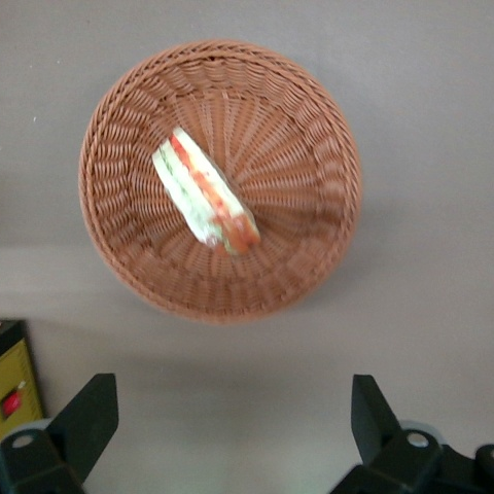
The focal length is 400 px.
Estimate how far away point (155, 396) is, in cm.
55.2
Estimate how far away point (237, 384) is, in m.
0.54
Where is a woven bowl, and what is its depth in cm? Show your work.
Location: (258, 113)
Edge pixels: (160, 52), (277, 309)
Size in pixels = sqrt((277 - 160)^2 + (309 - 52)^2) = 282 px
True size: about 28.7 cm
Depth = focal length * true size / size in pixels = 400 * 28.7 / 282 = 40.7 cm
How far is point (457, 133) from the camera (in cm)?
44.6
